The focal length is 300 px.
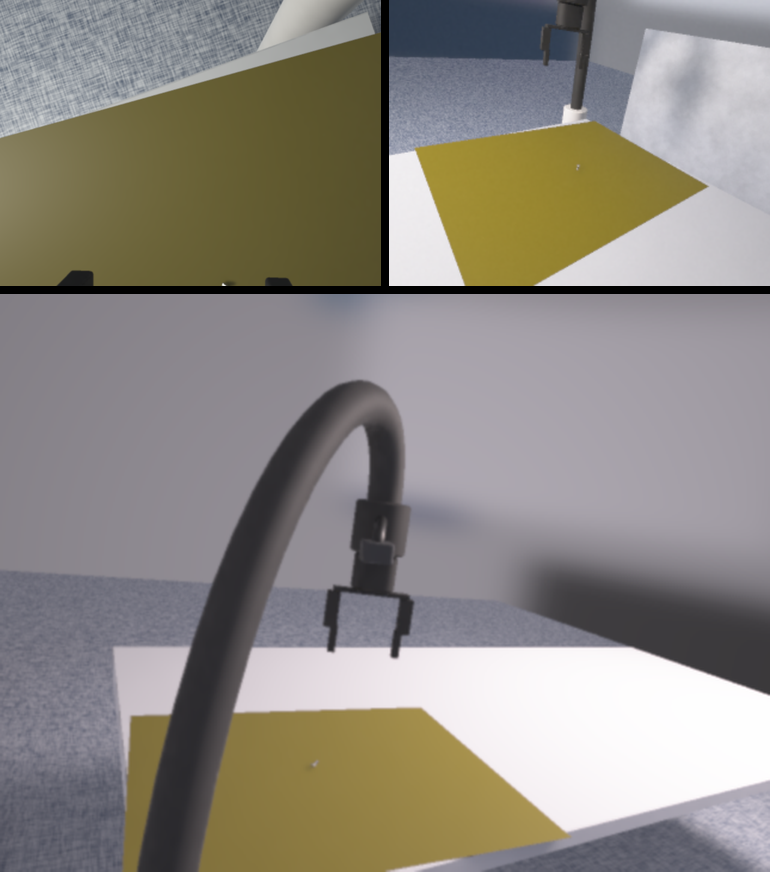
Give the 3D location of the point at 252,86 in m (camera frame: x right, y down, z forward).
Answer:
(0.071, -0.064, 0.338)

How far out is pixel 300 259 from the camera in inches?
13.16

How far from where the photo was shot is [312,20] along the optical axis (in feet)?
1.316

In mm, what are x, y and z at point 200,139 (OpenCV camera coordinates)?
(12, -5, 342)

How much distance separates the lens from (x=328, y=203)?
333 mm

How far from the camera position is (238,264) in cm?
33.9

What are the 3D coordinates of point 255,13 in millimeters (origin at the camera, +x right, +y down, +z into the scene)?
(205, -408, 937)

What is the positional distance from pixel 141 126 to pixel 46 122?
75.5 centimetres

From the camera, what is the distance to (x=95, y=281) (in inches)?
13.74

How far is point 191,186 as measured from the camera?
0.342 m

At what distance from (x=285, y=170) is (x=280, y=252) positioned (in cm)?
9.4

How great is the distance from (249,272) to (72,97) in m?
0.831

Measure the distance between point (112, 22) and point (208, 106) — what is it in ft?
2.496

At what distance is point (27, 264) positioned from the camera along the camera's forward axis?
1.161ft

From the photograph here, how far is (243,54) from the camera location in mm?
939

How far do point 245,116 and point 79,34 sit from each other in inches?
32.39

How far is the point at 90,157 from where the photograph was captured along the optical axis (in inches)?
13.76
